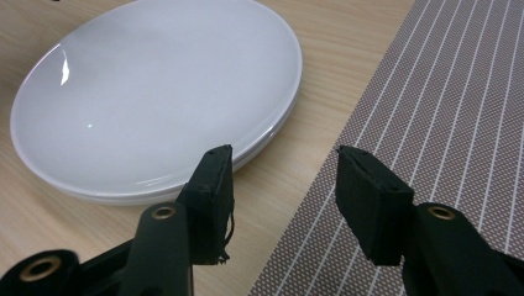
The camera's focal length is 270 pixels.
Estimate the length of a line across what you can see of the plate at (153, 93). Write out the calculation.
Real size ≈ 19.6 cm
Edges: (19, 156), (296, 37)
Size in the image = sqrt((296 - 19)^2 + (156 - 37)^2) = 301 px
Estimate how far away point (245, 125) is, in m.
0.184
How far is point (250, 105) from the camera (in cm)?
19.6
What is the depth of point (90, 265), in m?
0.061
